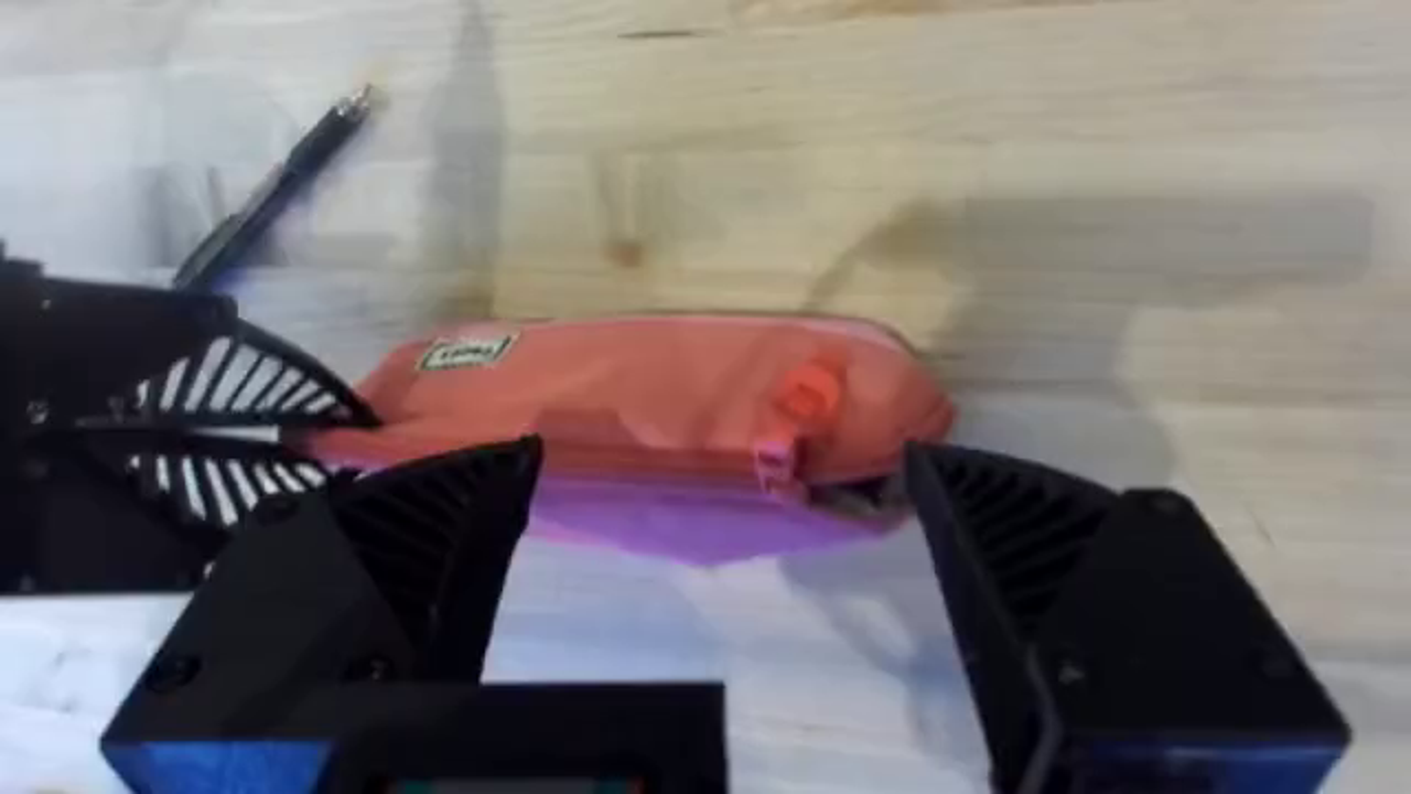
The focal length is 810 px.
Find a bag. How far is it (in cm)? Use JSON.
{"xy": [722, 422], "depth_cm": 23.7}
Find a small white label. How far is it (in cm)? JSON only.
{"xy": [477, 351], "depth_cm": 29.8}
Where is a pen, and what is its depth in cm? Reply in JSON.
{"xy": [237, 232], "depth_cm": 35.8}
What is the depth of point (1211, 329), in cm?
28.2
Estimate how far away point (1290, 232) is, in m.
0.274
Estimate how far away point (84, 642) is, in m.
0.410
